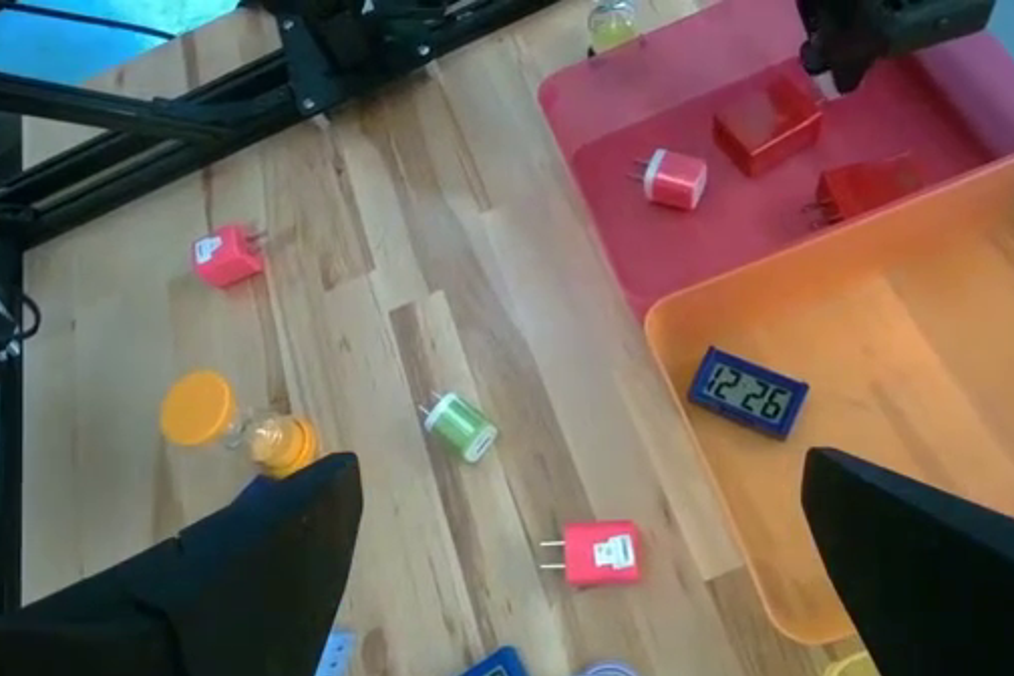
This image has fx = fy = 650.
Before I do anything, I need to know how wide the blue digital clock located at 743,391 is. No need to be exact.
About 3 centimeters
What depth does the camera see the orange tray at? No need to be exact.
About 38 centimeters
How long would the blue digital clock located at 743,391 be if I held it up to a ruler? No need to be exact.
About 6 centimeters
